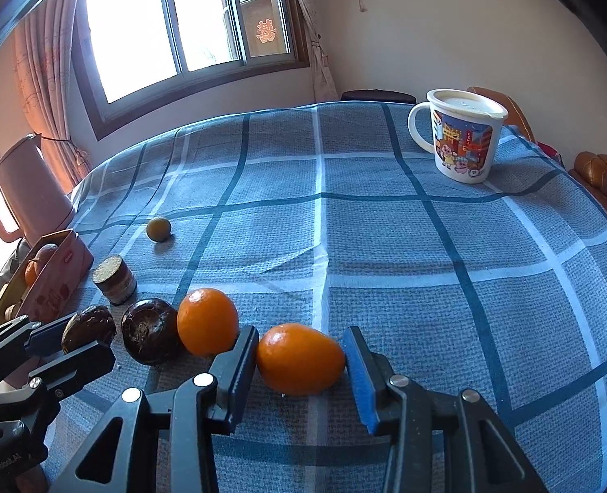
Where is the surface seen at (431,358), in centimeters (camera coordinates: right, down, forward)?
(7.2, 6.0, 11.5)

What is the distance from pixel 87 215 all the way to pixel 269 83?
175.4 centimetres

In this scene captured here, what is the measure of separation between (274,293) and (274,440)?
92mm

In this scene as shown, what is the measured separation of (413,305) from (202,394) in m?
0.127

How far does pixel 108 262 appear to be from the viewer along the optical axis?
16.9cm

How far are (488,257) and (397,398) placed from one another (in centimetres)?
15.7

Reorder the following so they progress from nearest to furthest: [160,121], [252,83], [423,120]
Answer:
[423,120], [160,121], [252,83]

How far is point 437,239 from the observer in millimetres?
182

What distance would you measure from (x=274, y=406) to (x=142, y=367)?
0.094m

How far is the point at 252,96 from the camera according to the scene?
1.521m

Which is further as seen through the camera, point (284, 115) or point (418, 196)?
point (284, 115)

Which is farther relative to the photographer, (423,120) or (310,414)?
(423,120)

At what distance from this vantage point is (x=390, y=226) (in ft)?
0.652

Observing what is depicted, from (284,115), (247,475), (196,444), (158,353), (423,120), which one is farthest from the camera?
(284,115)

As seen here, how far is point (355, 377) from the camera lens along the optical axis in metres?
0.089

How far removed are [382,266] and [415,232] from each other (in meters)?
0.051

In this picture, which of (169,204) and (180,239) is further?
(169,204)

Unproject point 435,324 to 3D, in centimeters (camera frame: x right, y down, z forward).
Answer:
(8.0, 4.5, 13.0)

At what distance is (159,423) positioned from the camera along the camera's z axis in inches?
2.20

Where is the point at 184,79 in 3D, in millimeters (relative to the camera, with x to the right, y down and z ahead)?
(-689, -1007, 1108)

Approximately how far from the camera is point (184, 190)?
0.960 ft

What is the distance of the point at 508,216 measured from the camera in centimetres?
18.6

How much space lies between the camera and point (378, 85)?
190.7cm
